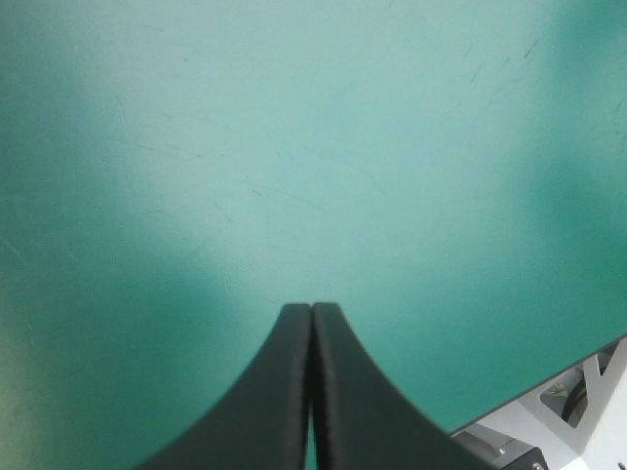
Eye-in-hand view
Question: In this picture, how far from the camera is pixel (264, 315)? No need to be exact.
Answer: 32 centimeters.

Question: Estimate depth: pixel (261, 50). No need to be exact.
Answer: 33 centimeters.

Question: Does the gap between the lens and pixel (109, 348) exceed 10 centimeters? (yes/no)
Answer: Yes.

Question: What is the distance between the camera and pixel (52, 441)? No need to be exact.
Answer: 29 centimeters.

